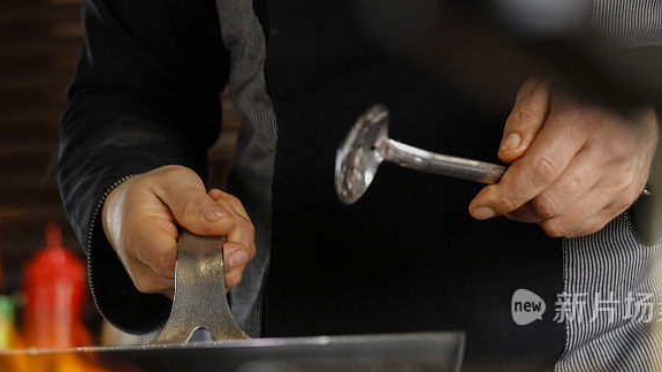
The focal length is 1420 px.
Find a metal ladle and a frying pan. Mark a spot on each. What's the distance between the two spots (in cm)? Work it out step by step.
Metal ladle: pixel (393, 151), depth ≈ 71.6 cm
Frying pan: pixel (215, 351), depth ≈ 69.9 cm
Gap in the image plane ≈ 13.4 cm
Depth gap = 71.6 - 69.9 = 1.7 cm
Straight-line distance = √(gap in the image plane² + depth gap²) = √(13.4² + 1.7²) = 13.5 cm
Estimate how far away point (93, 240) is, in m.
0.930
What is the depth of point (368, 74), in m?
0.957
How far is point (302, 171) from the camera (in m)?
0.982
